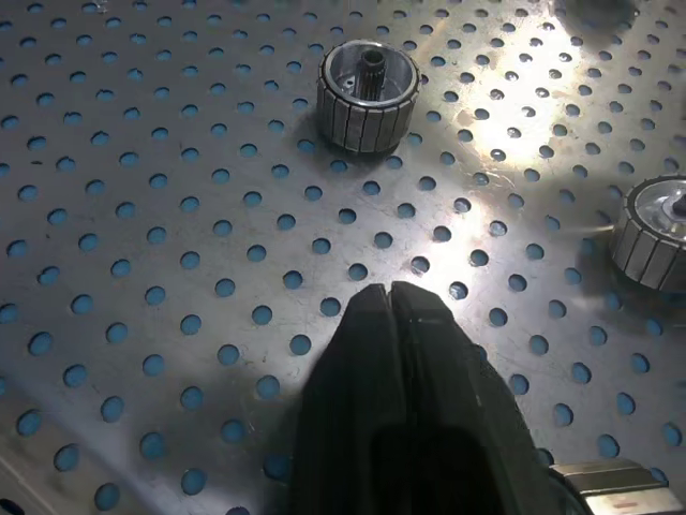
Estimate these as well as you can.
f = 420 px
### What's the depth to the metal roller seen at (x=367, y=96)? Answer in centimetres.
about 14.7 centimetres

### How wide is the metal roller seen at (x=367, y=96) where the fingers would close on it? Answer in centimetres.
about 3.4 centimetres

